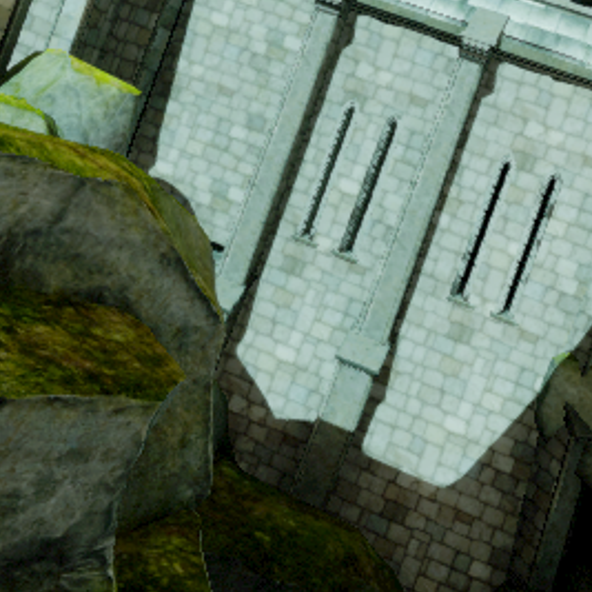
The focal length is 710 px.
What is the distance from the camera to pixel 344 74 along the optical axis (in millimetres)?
14219

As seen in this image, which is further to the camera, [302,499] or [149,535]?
[302,499]

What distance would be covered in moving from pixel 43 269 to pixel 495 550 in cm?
1081

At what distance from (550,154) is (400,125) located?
3100 millimetres

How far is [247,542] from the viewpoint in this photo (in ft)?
38.3

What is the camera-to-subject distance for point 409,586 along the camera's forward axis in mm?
14627

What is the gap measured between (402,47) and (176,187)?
20.3ft

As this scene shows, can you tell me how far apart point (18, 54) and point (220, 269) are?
6.61m

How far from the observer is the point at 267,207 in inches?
570

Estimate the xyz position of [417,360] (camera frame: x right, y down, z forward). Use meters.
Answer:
(2.51, 1.24, 14.48)

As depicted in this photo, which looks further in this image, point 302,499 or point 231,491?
point 302,499

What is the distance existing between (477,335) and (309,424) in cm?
382

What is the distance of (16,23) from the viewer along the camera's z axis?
43.5 feet

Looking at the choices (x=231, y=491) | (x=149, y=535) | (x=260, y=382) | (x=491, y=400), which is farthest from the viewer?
(x=260, y=382)

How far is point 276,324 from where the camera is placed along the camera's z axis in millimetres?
15237

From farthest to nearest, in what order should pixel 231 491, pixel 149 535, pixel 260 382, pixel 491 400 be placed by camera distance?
pixel 260 382, pixel 491 400, pixel 231 491, pixel 149 535

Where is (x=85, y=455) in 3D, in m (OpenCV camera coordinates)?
(-1.44, 1.07, 5.69)

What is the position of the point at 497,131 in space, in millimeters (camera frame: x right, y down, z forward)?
(4033, -3252, 13437)

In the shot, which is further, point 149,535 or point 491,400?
point 491,400

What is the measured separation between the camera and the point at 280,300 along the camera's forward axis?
15.2 meters

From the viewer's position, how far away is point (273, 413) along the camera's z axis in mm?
15274

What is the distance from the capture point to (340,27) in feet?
45.6

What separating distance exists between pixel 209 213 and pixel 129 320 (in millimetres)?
9747
